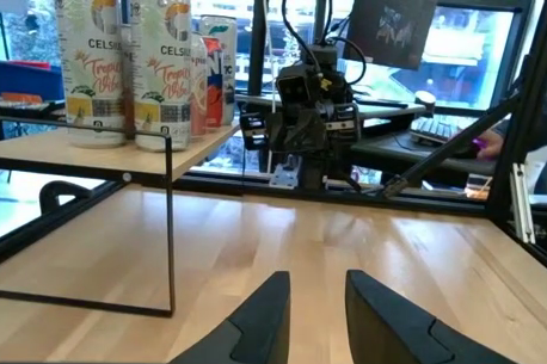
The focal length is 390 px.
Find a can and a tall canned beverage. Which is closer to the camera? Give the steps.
Can: at (202, 129), depth ~ 46.3 cm
Tall canned beverage: at (160, 17), depth ~ 34.8 cm
Compare the depths: 34.8 < 46.3
Closer: tall canned beverage
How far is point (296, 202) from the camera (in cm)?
73.6
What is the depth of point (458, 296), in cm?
46.0
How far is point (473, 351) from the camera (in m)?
0.062
